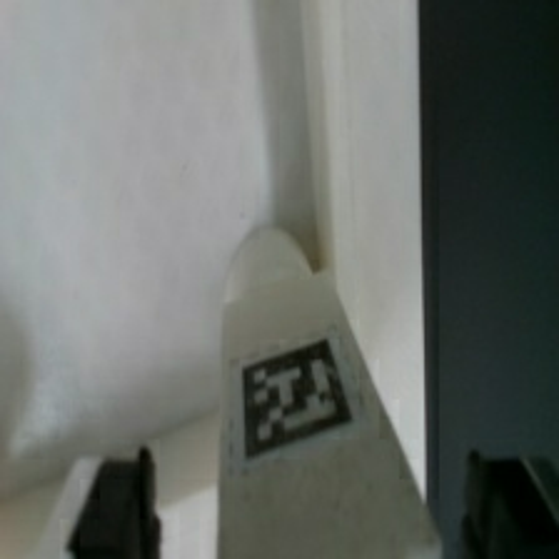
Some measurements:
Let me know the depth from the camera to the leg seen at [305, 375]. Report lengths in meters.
Somewhere near 0.086 meters.

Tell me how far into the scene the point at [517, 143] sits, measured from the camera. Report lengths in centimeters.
I'd estimate 15.2 centimeters.

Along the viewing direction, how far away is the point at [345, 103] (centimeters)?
Estimated at 11.0 centimeters.

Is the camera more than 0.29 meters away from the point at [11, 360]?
no

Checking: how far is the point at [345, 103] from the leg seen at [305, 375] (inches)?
Around 1.9 inches, point to point.

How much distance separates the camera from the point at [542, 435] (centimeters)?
Its depth is about 18.1 centimeters.

